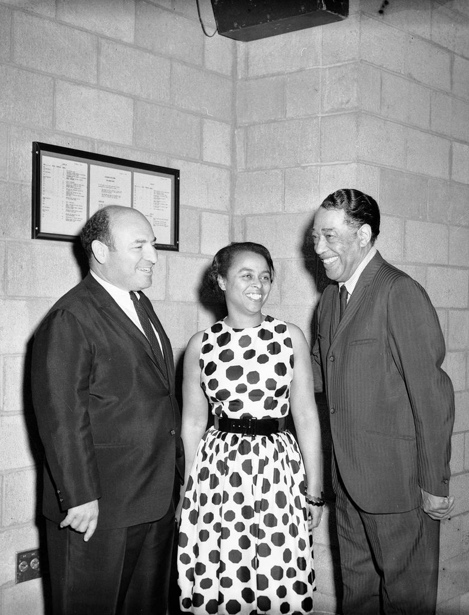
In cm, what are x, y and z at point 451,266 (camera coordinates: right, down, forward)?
(111, -21, 376)

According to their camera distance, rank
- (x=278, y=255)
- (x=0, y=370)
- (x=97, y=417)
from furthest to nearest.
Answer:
(x=278, y=255) > (x=0, y=370) > (x=97, y=417)

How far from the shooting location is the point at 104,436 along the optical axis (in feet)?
7.72

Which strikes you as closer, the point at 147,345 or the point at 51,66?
the point at 147,345

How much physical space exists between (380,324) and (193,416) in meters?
0.82

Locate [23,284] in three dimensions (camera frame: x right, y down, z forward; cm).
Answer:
(-82, -9, 288)

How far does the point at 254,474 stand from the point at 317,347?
0.60m

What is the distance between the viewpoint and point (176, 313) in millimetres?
3521

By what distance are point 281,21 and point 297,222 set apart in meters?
0.90

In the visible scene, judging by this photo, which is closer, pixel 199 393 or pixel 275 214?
pixel 199 393

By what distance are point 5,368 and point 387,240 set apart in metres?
1.77

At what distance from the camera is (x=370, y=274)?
2561 mm

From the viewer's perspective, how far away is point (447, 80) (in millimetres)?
3736

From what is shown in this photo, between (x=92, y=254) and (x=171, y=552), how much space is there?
109 centimetres

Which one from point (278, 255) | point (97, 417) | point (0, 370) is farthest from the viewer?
point (278, 255)

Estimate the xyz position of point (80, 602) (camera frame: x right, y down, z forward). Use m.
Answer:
(-0.49, 0.94, 2.33)

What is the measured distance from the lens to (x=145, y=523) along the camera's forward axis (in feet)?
8.09

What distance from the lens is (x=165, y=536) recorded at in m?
2.57

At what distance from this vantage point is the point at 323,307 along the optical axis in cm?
285

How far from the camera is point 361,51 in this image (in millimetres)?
3307

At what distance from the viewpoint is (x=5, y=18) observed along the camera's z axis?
9.18 ft

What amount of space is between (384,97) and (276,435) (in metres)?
1.69
